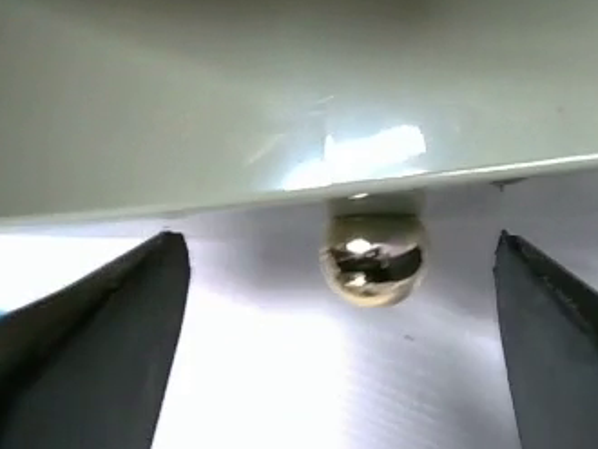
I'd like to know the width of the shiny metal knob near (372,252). I'd estimate 0.8 in.
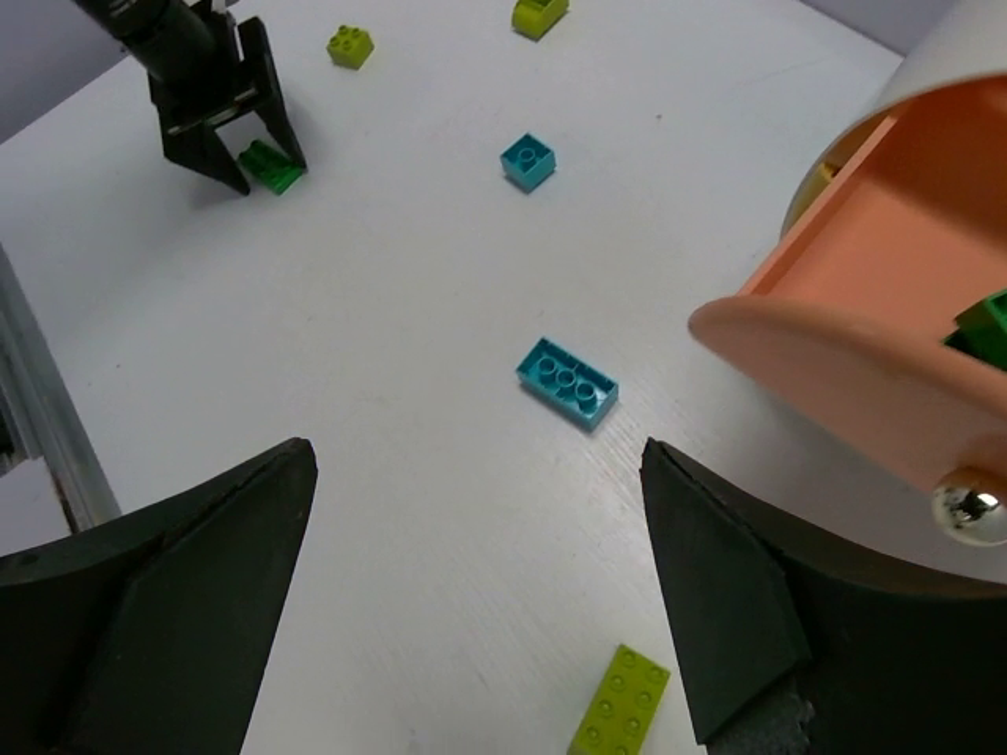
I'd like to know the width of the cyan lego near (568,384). I'd estimate 1.4 in.
